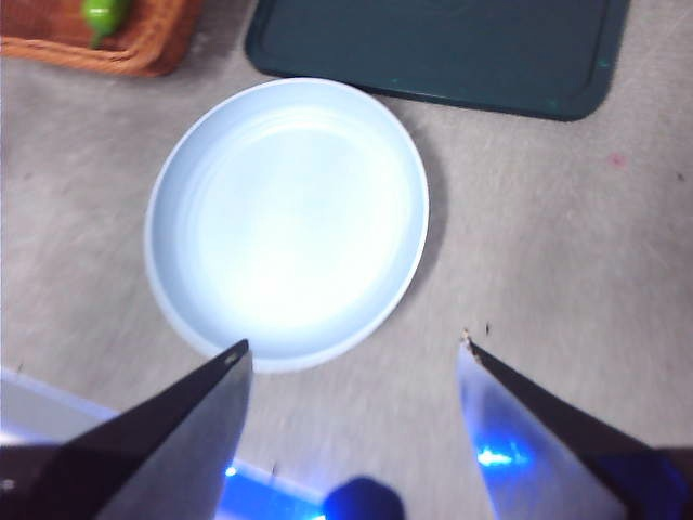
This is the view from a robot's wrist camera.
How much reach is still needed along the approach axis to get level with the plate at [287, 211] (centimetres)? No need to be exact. 24
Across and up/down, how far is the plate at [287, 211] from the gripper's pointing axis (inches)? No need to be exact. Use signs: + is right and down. -2, 1
